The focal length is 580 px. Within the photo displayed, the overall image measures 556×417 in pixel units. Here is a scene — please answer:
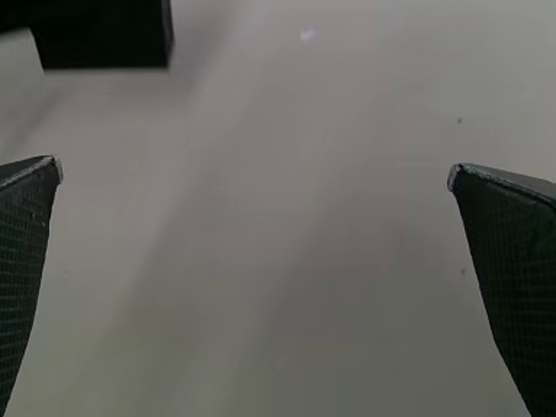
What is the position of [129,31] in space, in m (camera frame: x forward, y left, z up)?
(0.168, 0.045, 0.054)

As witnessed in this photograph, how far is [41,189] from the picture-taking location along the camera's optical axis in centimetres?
8.9

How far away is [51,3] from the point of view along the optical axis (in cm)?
15.1

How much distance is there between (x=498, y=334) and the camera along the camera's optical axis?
0.311 ft

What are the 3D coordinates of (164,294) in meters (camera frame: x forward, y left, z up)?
(0.171, 0.034, -0.026)

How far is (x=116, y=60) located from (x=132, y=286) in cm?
7.2

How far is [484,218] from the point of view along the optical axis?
9.9cm

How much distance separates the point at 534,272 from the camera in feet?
0.276

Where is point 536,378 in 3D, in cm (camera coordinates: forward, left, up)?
(8.4, -3.4, -2.3)

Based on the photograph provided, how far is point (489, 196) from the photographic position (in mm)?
96

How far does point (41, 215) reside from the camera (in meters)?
0.088

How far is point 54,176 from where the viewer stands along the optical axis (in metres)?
0.096

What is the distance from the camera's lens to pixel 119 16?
164mm
